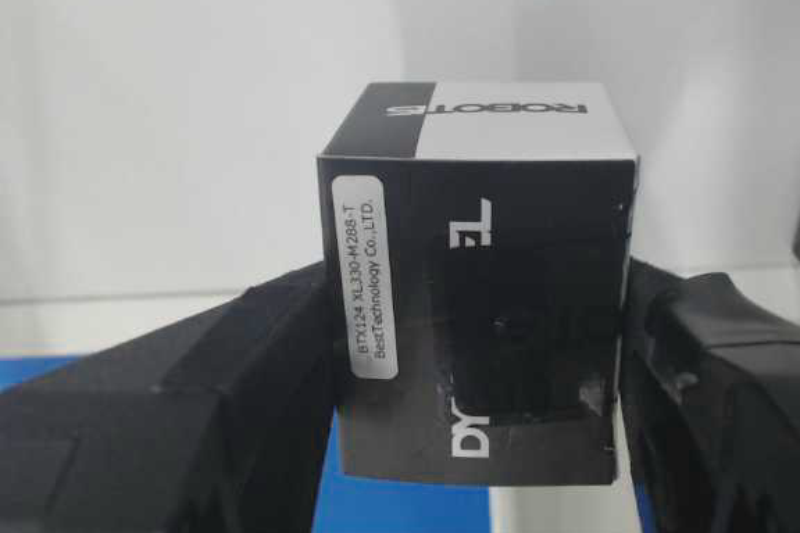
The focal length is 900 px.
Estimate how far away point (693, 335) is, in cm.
10.5
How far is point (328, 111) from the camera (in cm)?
20.4
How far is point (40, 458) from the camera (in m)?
0.078
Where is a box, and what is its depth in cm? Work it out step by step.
Location: (477, 200)
Endpoints: (329, 284), (624, 284)
Size in pixels = 624 - 329 = 295 px
Actual size ≈ 4.5 cm
Distance from the camera = focal length × actual size / size in pixels = 900 × 4.5 / 295 = 13.7 cm
